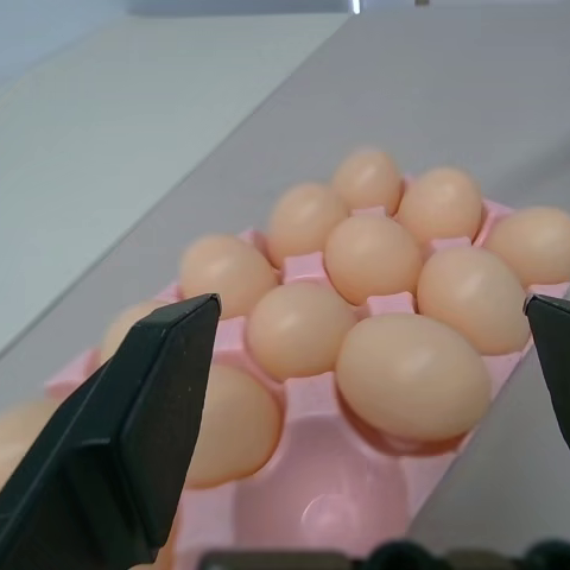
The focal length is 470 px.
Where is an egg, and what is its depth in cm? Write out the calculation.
Position in the image: (412, 379)
Edges: (343, 348), (485, 409)
Apparent size = √((485 − 343)² + (409 − 348)²) = 155 px
Real size ≈ 4.8 cm
Distance from the camera = focal length × real size ÷ apparent size = 470 × 4.8 ÷ 155 = 14.6 cm
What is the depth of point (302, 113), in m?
0.40
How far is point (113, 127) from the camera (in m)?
0.43
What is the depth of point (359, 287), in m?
0.19
